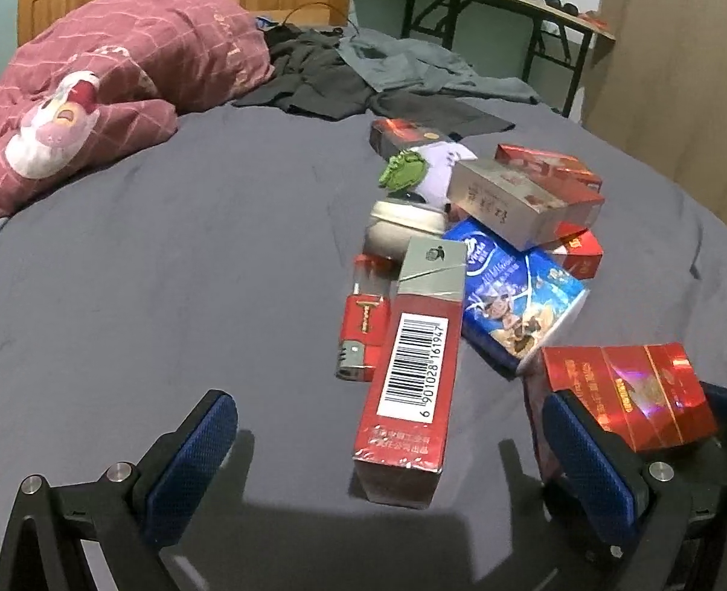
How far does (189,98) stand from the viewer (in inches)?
14.92

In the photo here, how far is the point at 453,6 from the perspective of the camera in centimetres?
111.6

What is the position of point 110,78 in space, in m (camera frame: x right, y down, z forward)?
(-0.242, -0.201, 0.250)

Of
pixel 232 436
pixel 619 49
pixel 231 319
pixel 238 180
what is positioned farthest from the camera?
pixel 619 49

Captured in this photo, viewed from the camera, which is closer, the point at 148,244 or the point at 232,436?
the point at 232,436

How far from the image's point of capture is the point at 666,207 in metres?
0.328

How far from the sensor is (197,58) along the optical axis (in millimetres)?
343

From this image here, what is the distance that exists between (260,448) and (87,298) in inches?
5.39

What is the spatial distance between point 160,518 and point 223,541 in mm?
54

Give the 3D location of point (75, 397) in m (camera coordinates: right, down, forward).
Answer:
(-0.132, 0.046, 0.130)

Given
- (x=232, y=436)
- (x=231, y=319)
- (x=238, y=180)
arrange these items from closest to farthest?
(x=232, y=436) → (x=231, y=319) → (x=238, y=180)

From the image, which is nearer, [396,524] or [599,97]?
[396,524]

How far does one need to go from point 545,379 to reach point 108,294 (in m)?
0.222

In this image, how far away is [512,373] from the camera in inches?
6.29

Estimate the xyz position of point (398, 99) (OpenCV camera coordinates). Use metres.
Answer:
(0.040, -0.237, 0.413)

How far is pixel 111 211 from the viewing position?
23.3 centimetres

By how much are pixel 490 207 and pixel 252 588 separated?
0.193 m

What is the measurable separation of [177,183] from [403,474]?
10.47 inches

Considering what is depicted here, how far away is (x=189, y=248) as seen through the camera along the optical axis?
8.17 inches

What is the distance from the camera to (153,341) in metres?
0.158

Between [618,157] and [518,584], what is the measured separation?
0.550 metres

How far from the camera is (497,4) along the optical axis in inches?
49.09
